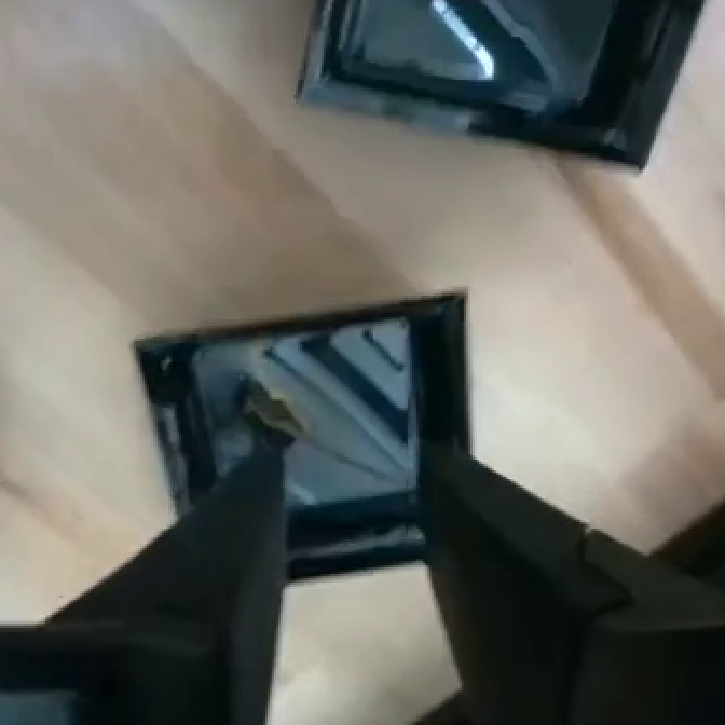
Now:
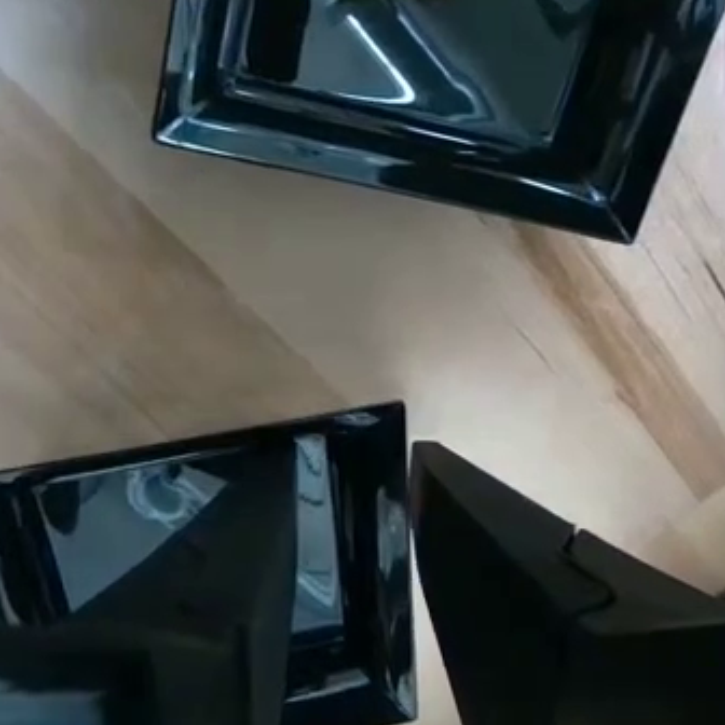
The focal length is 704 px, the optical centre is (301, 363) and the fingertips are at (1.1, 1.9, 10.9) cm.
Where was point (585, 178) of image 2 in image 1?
[610, 122]
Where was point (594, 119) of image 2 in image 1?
[617, 78]
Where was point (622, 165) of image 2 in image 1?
[638, 112]
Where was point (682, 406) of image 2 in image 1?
[702, 314]
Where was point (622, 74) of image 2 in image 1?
[639, 37]
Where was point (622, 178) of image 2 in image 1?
[636, 120]
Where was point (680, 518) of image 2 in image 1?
[704, 414]
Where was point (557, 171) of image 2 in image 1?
[589, 118]
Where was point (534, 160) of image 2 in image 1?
[572, 111]
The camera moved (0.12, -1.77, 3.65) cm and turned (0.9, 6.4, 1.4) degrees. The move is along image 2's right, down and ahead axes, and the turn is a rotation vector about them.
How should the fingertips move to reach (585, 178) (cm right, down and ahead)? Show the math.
In image 1: (610, 122)
Lens distortion: small
Corrected for the turn = (610, 122) rotated by (-0.9, -6.4, -1.4) degrees = (513, 138)
Parallax in x = 513 − 585 = -72 px
Pixels from centre = 513 − 301 = 212 px
Depth = (focal length × move right − pixels from centre × move ahead) ÷ parallax = (704 × 0.12 − 212 × 3.65) ÷ (-72) = (84.48 − 773.8) ÷ (-72) = -689.32 ÷ (-72) = 9.6 cm
Right of the camera = (x − centre x) × depth ÷ focal length = (585 − 301) × 9.6 ÷ 704 = 3.9 cm
Down from the camera = (y − centre y) × depth ÷ focal length = (178 − 363) × 9.6 ÷ 704 = -2.5 cm
From the fingertips = (right, down, depth) − fingertips = (3.9, -2.5, 9.6) − (1.1, 1.9, 10.9) = (2.8, -4.4, -1.3) cm
Between the fingers? no
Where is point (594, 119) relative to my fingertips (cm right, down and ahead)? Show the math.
In image 1: (617, 78)
Lens distortion: small
Corrected for the turn = (617, 78) rotated by (-0.9, -6.4, -1.4) degrees = (519, 96)
Parallax in x = 519 − 594 = -75 px
Pixels from centre = 519 − 301 = 218 px
Depth = (focal length × move right − pixels from centre × move ahead) ÷ parallax = (704 × 0.12 − 218 × 3.65) ÷ (-75) = (84.48 − 795.7) ÷ (-75) = -711.22 ÷ (-75) = 9.5 cm
Right of the camera = (x − centre x) × depth ÷ focal length = (594 − 301) × 9.5 ÷ 704 = 4.0 cm
Down from the camera = (y − centre y) × depth ÷ focal length = (119 − 363) × 9.5 ÷ 704 = -3.3 cm
From the fingertips = (right, down, depth) − fingertips = (4.0, -3.3, 9.5) − (1.1, 1.9, 10.9) = (2.9, -5.2, -1.4) cm
Between the fingers? no
